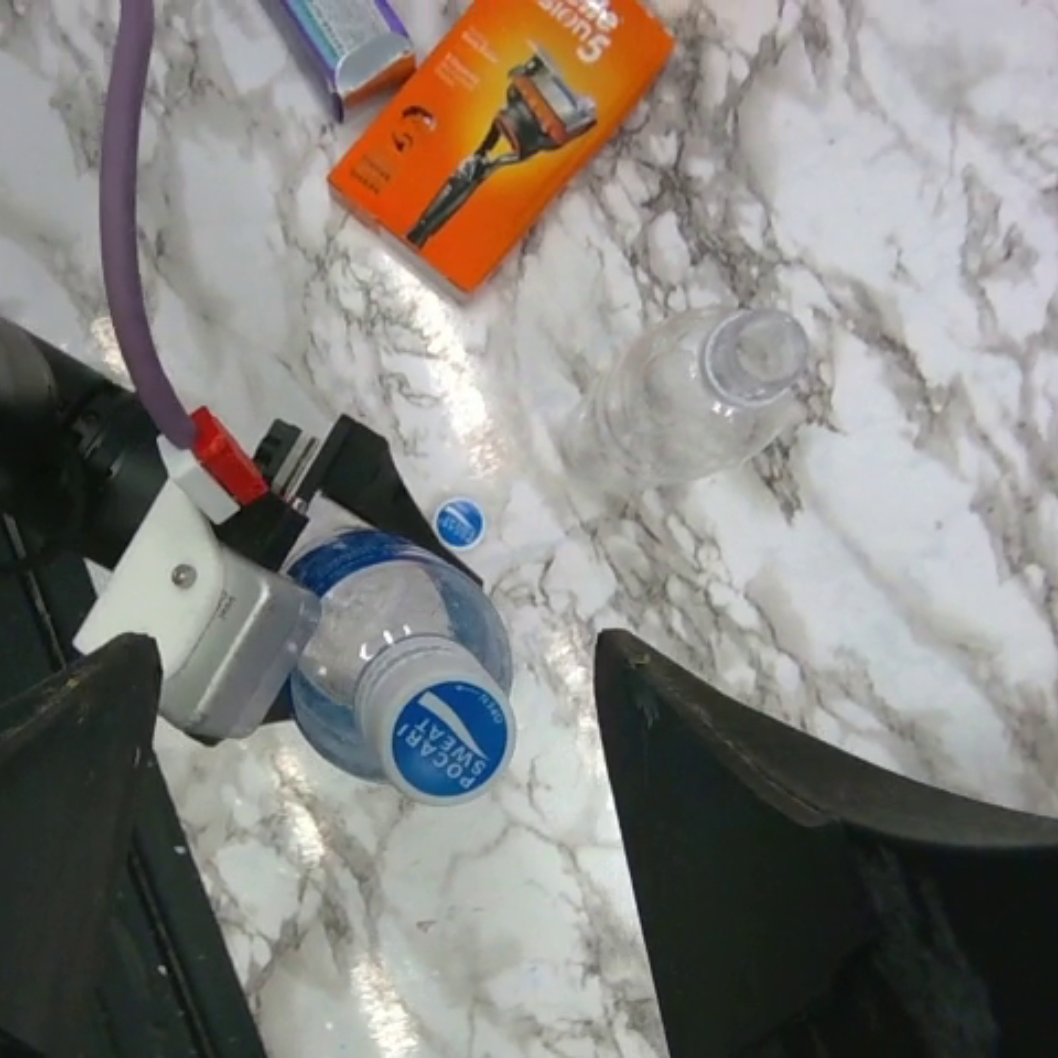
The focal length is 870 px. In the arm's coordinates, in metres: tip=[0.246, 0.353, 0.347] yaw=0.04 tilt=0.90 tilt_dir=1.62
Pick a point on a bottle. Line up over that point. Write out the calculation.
Bottle: at (400, 682)
Where the gripper would land: (388, 623)
Error right in the picture ≈ 0.004 m
Error up in the picture ≈ -0.010 m
Picture right, in the arm's axes = (cos(yaw), sin(yaw)) = (cos(0.04), sin(0.04)) = (0.999, 0.040)
Picture up, in the arm's axes = (-sin(yaw), cos(yaw)) = (-0.040, 0.999)
Move = error right · picture right + error up · picture up = 0.004 · (0.999, 0.040) + (-0.010) · (-0.040, 0.999) = (0.004, -0.010) m
New position = tip + move = (0.246, 0.353) + (0.004, -0.010) = (0.250, 0.343) m
Length of the move = √(0.004² + (-0.010)²) = 0.011 m
Already lined up (within 0.02 m)? 0.011 < 0.02, so yes
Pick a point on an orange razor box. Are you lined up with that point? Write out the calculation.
Orange razor box: at (532, 82)
Where the gripper would land: (388, 623)
Error right in the picture ≈ 0.071 m
Error up in the picture ≈ 0.269 m
Picture right, in the arm's axes = (cos(yaw), sin(yaw)) = (cos(0.04), sin(0.04)) = (0.999, 0.040)
Picture up, in the arm's axes = (-sin(yaw), cos(yaw)) = (-0.040, 0.999)
Move = error right · picture right + error up · picture up = 0.071 · (0.999, 0.040) + 0.269 · (-0.040, 0.999) = (0.060, 0.272) m
New position = tip + move = (0.246, 0.353) + (0.060, 0.272) = (0.306, 0.625) m
Length of the move = √(0.060² + 0.272²) = 0.279 m
Lined up (within 0.02 m)? 0.279 ≥ 0.02, so no
